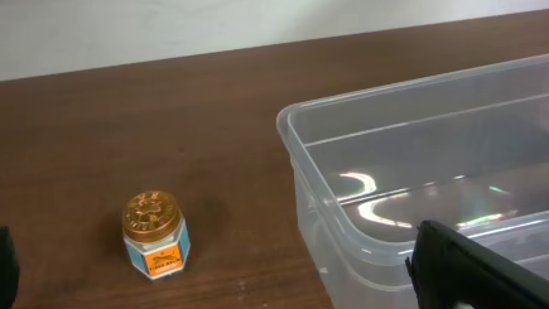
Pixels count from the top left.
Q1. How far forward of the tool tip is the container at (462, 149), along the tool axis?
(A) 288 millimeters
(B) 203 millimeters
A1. (B)

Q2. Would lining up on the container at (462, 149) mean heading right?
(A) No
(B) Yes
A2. (B)

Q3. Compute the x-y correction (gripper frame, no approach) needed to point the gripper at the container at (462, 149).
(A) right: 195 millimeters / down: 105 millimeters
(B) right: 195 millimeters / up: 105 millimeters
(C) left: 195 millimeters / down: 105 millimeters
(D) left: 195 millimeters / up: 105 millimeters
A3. (A)

